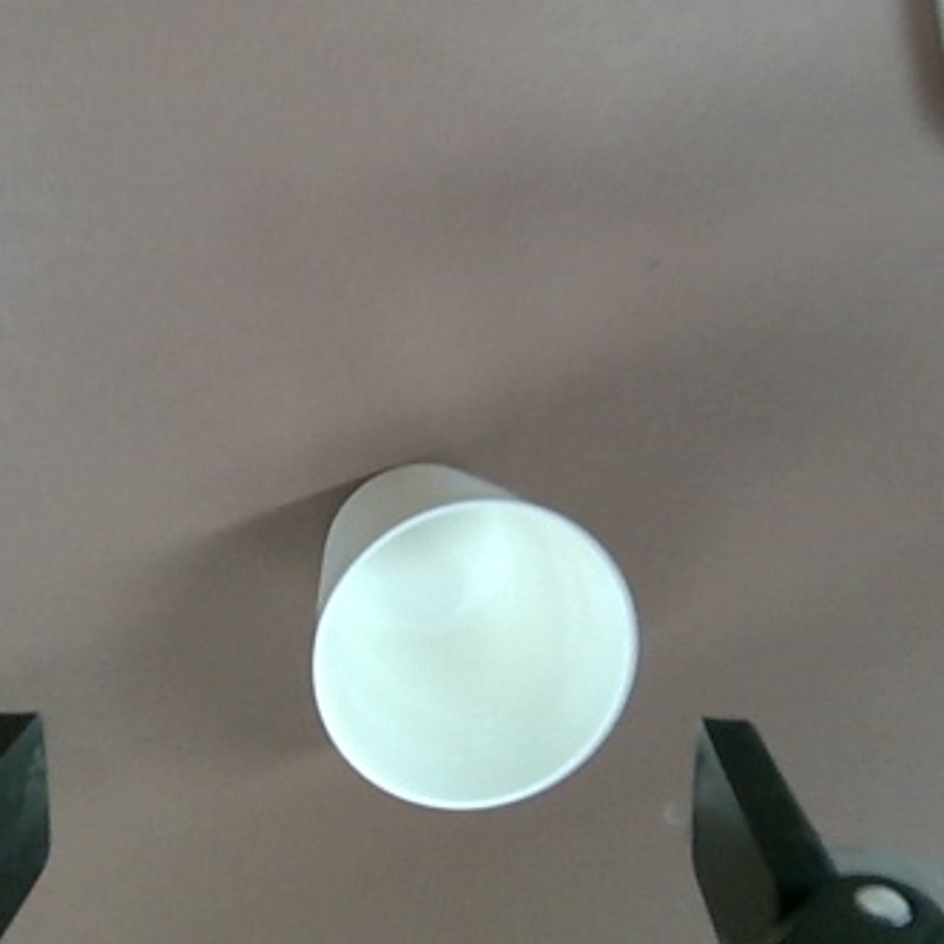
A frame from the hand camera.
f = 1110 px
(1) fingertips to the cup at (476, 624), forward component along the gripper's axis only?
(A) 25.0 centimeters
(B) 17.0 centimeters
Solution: (B)
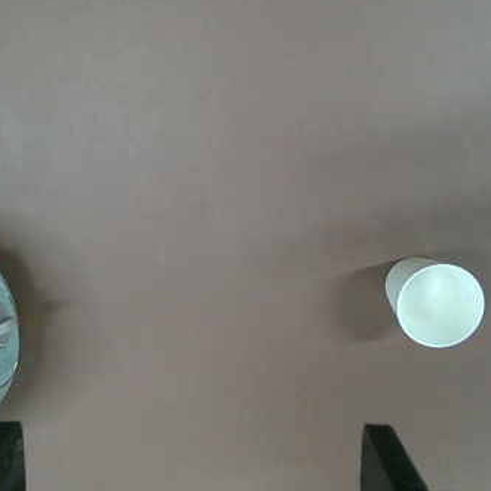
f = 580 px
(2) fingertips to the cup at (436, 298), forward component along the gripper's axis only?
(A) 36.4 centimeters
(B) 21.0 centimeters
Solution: (A)
